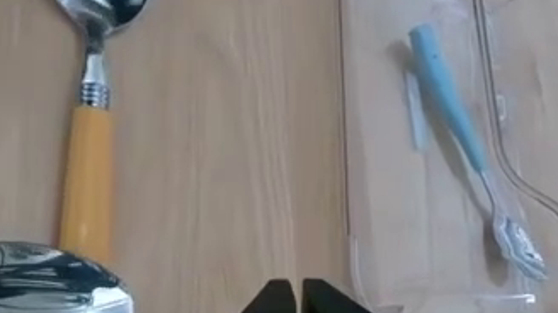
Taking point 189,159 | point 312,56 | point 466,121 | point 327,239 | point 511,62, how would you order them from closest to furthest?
point 189,159 < point 327,239 < point 312,56 < point 466,121 < point 511,62

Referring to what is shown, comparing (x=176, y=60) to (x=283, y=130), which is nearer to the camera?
(x=176, y=60)

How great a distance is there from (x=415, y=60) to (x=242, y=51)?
0.123 m

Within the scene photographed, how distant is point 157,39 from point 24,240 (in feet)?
0.320

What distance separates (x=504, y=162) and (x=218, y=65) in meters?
0.207

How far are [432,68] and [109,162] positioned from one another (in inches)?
7.91

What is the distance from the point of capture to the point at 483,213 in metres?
0.324

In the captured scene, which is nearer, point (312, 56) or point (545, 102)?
point (312, 56)

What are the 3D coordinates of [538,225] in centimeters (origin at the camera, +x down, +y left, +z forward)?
(4.4, -16.4, 35.7)

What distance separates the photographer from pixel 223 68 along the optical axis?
241 millimetres

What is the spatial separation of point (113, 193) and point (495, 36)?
306mm

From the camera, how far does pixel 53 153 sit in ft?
0.604

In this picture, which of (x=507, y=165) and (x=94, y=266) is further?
(x=507, y=165)

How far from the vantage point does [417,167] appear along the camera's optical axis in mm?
300

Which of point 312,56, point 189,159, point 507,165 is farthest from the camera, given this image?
point 507,165

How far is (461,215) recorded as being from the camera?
0.311 metres

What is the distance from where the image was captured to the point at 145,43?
220 mm

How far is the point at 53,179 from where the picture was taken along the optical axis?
0.595 feet

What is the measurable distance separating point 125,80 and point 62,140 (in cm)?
3.6

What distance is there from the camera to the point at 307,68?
10.69 inches

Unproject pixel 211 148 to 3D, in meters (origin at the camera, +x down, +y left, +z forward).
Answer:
(-0.003, 0.028, 0.224)

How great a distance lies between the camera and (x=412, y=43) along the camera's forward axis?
32.7 centimetres

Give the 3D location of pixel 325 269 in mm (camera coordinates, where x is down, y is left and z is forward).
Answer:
(50, -20, 241)
